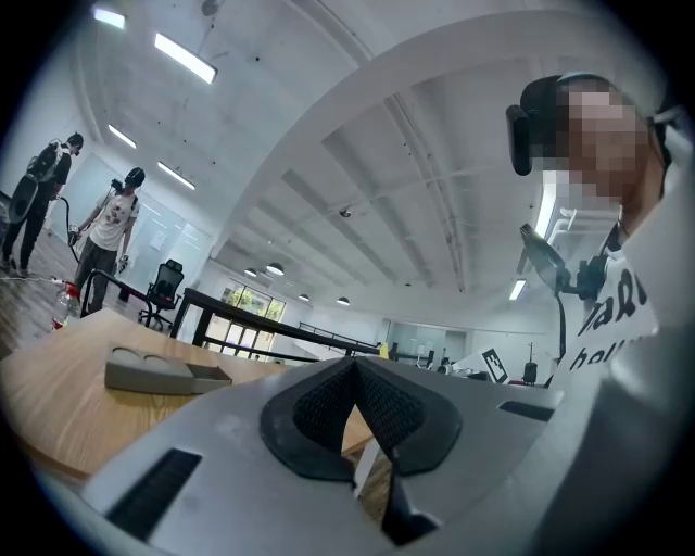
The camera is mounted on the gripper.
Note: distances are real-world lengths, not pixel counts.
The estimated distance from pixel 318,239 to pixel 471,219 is 4.291 metres.
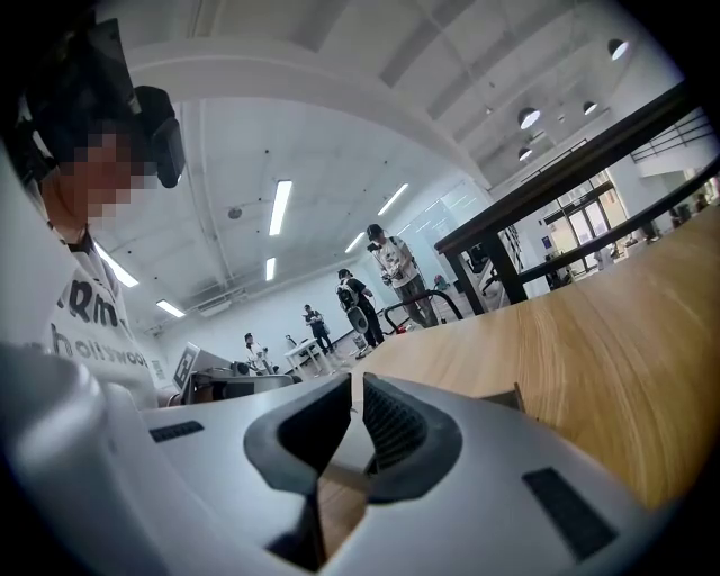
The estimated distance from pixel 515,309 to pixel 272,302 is 5.748 metres.
